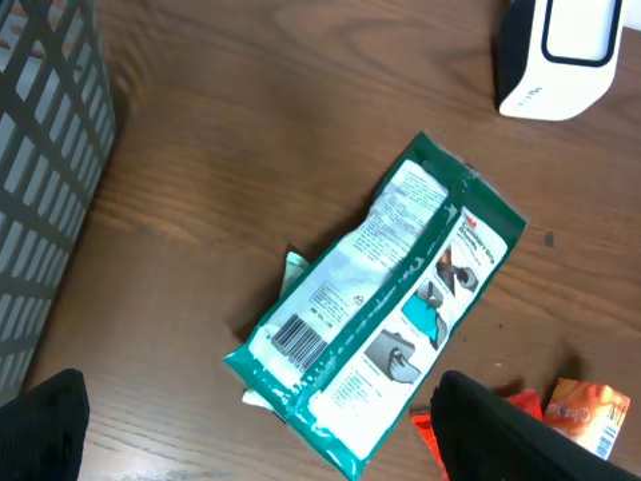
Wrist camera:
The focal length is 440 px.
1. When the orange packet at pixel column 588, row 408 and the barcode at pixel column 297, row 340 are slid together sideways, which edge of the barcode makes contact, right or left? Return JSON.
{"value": "right"}
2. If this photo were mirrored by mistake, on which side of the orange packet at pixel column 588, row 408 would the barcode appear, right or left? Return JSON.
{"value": "right"}
